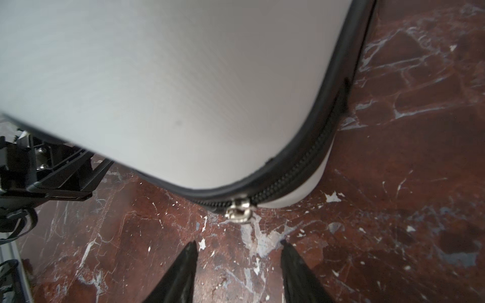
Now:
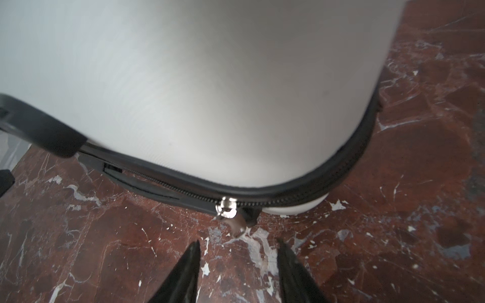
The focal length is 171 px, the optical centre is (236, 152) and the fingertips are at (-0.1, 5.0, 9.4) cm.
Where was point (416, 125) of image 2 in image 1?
[440, 113]
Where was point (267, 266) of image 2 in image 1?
[256, 248]
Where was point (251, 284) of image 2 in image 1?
[240, 262]
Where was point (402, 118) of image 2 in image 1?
[424, 104]
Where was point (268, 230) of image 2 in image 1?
[261, 215]
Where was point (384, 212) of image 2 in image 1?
[382, 209]
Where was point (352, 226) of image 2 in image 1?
[345, 220]
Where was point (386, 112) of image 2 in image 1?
[405, 98]
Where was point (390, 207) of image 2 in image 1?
[390, 204]
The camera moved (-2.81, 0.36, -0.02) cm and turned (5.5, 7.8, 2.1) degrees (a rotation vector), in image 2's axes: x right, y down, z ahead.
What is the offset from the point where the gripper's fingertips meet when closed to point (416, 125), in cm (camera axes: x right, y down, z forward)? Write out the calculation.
Same point in image 1: (440, 113)
Lens distortion: small
Without the rotation = (440, 113) rotated by (-5.5, -7.8, -2.1) degrees = (388, 128)
Disparity in x = 388 - 416 = -28 px
Pixels from centre = 388 - 236 = 152 px
Depth = (focal length × move right - pixels from centre × move ahead) / disparity = (171 × (-2.81) - 152 × (-0.02)) / (-28) = (-480.51 - (-3.04)) / (-28) = -477.47 / (-28) = 17.1 cm
Right of the camera = (x - centre x) × depth / focal length = (416 - 236) × 17.1 / 171 = 18.0 cm
Down from the camera = (y - centre y) × depth / focal length = (125 - 152) × 17.1 / 171 = -2.7 cm
From the fingertips = (right, down, depth) - fingertips = (18.0, -2.7, 17.1) - (-0.1, 5.0, 9.4) = (18.1, -7.7, 7.7) cm
Would the fingertips close on that exact spot? no
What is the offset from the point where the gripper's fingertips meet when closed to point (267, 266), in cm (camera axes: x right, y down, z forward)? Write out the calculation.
Same point in image 1: (256, 248)
Lens distortion: small
Without the rotation = (256, 248) rotated by (-5.5, -7.8, -2.1) degrees = (237, 270)
Disparity in x = 237 - 267 = -30 px
Pixels from centre = 237 - 236 = 1 px
Depth = (focal length × move right - pixels from centre × move ahead) / disparity = (171 × (-2.81) - 1 × (-0.02)) / (-30) = (-480.51 - (-0.02)) / (-30) = -480.49 / (-30) = 16.0 cm
Right of the camera ≈ 3.0 cm
Down from the camera ≈ 9.9 cm
From the fingertips = (right, down, depth) - fingertips = (3.0, 9.9, 16.0) - (-0.1, 5.0, 9.4) = (3.1, 4.9, 6.6) cm
Would the fingertips close on that exact spot? no
